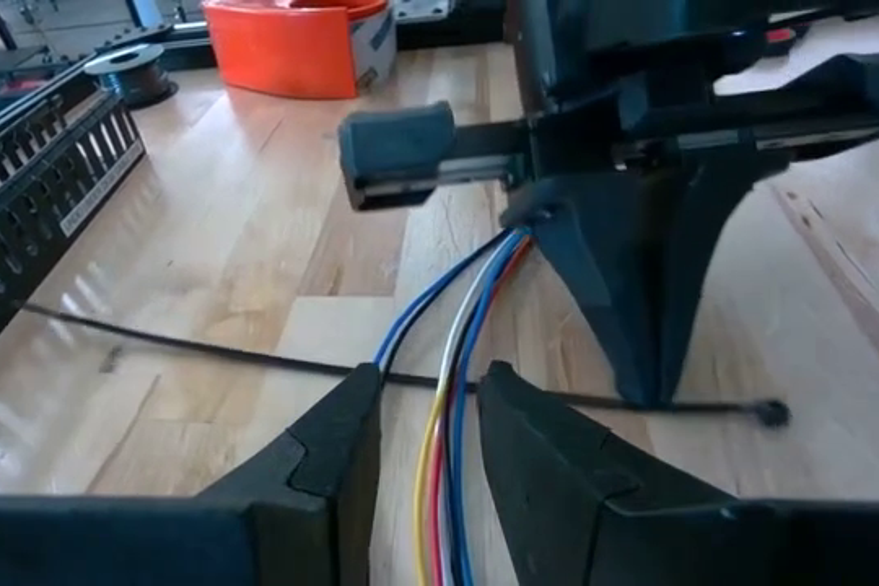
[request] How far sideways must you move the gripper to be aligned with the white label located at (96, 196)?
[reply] About 18.0 centimetres to the left, I think.
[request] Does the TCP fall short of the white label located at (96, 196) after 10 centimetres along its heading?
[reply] yes
